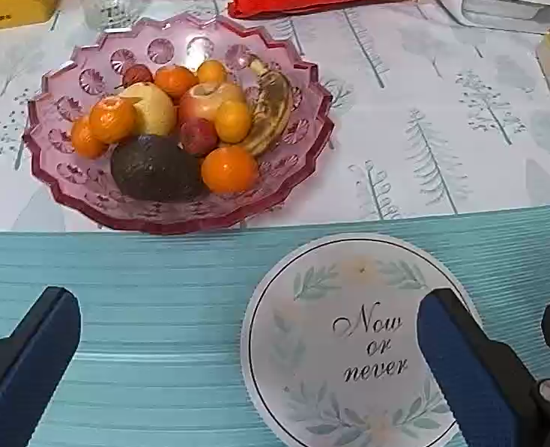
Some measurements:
<question>Can you see whether the point at (272, 258) or the point at (291, 374) is farther from the camera?</question>
<answer>point at (272, 258)</answer>
<question>I want to know how far the point at (517, 130) is from the camera. I need it in m. Digits only.</question>
<answer>0.505</answer>
<question>What's the camera's distance to the point at (392, 227) in m? Digits only.</question>
<answer>0.418</answer>
<question>Between the point at (10, 356) and the point at (410, 396), what's the distance in m? Digits only.</question>
<answer>0.317</answer>
<question>What's the distance from my viewpoint to the point at (410, 396) in m? Digits only.</question>
<answer>0.334</answer>
<question>How far off is the point at (10, 356) from whoever took this picture in m? Digits only.</question>
<answer>0.083</answer>
<question>The point at (28, 281): more than 0.22 meters from the lens or not?</question>
<answer>Yes.</answer>
<question>Kindly provide the distance between the point at (392, 227) and the point at (291, 374). I need it in m. Digits only.</question>
<answer>0.166</answer>
